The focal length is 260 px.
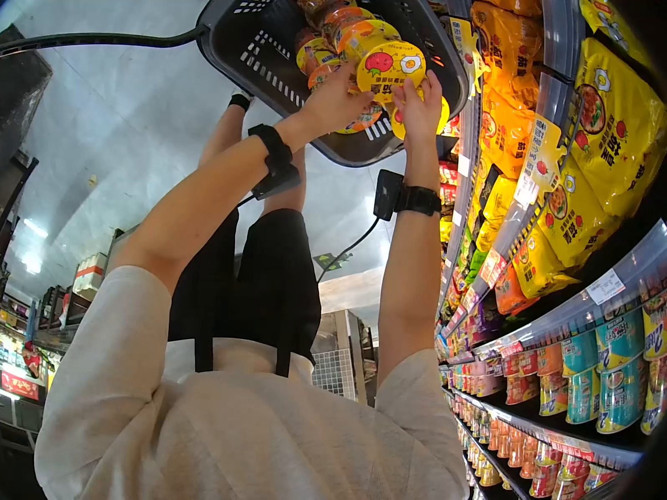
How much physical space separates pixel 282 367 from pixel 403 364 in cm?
24.2

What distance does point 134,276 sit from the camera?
0.168 meters

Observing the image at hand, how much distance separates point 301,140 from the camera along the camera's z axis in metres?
0.292

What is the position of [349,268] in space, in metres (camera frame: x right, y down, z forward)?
(0.148, 0.168, 2.292)

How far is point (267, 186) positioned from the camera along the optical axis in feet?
1.058

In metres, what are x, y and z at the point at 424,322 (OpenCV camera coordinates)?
(0.118, 0.093, 0.308)

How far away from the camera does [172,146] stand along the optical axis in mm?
885

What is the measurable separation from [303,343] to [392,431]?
0.298 metres

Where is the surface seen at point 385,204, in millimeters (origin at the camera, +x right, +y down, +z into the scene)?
(74, -63, 351)

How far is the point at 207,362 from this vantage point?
348 millimetres

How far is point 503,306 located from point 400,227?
0.617 m

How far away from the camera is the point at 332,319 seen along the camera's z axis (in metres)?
3.545

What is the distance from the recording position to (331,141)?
0.639 meters

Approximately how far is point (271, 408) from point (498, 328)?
1182mm

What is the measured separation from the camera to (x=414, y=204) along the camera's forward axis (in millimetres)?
344

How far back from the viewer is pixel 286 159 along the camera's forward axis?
0.956 ft
